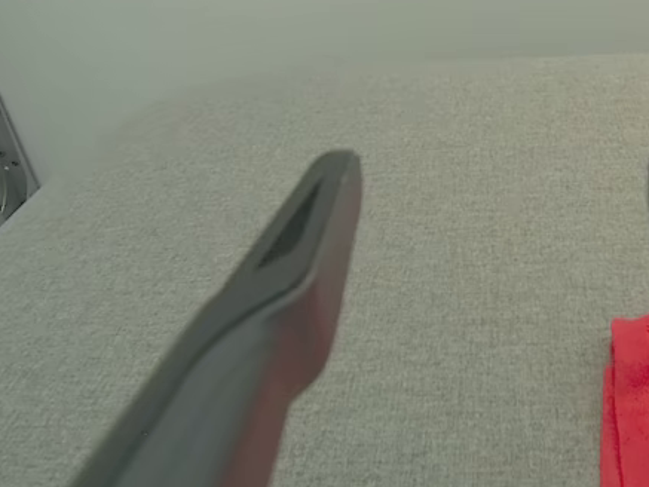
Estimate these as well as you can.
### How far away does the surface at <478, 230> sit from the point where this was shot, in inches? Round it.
about 13 in

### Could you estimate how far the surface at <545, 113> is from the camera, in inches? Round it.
about 16 in

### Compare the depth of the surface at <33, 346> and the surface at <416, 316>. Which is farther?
the surface at <33, 346>

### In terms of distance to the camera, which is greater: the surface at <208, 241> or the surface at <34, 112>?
the surface at <34, 112>

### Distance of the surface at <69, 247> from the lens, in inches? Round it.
about 16 in

